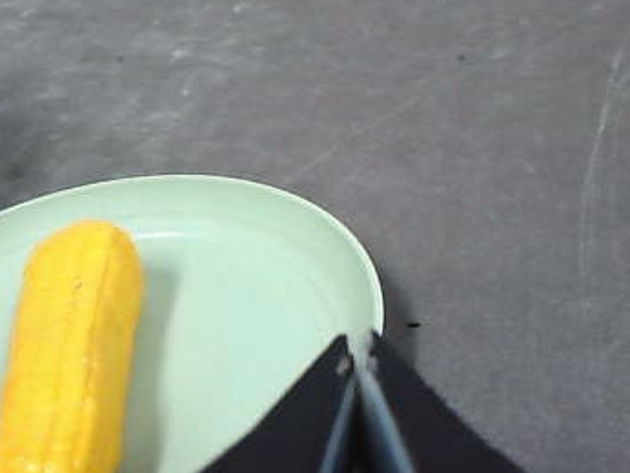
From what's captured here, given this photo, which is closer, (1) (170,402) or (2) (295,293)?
(1) (170,402)

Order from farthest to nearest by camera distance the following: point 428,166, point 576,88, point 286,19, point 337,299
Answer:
point 286,19, point 576,88, point 428,166, point 337,299

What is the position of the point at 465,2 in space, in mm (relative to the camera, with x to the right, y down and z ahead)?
(107, -168, 576)

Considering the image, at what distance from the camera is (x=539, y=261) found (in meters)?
0.34

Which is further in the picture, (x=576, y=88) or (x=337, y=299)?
(x=576, y=88)

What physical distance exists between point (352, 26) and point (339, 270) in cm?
29.2

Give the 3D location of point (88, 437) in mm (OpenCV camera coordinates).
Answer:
(-65, 58, 245)

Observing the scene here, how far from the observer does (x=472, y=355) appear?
0.30m

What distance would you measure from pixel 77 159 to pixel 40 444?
23.6 cm

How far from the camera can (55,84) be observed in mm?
529

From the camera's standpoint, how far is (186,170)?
427 millimetres

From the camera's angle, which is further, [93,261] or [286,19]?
[286,19]

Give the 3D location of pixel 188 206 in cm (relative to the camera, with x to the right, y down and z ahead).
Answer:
(-5.6, -1.3, 36.5)

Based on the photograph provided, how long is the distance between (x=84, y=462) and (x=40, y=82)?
35.4cm

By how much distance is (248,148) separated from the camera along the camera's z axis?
43.8 centimetres

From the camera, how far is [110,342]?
28.0cm

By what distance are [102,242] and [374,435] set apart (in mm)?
222

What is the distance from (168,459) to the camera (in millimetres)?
270

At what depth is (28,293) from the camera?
0.29 m

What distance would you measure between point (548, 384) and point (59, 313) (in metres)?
0.17

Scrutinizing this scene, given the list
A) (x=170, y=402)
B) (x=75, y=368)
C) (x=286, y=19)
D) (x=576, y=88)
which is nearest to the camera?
(x=75, y=368)

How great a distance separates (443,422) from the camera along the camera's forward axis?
9.9 centimetres

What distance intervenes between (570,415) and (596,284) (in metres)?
0.07
